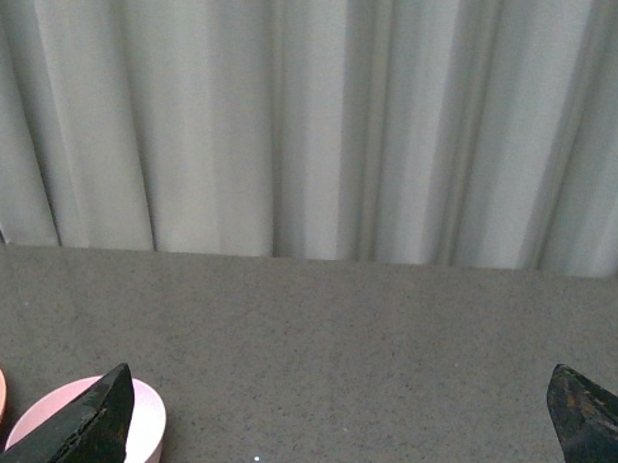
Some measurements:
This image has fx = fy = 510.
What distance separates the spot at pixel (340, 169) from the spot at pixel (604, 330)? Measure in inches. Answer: 14.8 inches
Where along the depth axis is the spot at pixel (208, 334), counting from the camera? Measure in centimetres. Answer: 57.3 centimetres
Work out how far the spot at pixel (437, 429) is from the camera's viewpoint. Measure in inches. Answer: 18.0 inches
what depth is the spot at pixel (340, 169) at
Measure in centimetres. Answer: 67.6 centimetres
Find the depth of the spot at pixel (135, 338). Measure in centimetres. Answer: 56.4 centimetres
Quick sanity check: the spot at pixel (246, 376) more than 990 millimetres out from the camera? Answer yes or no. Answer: No
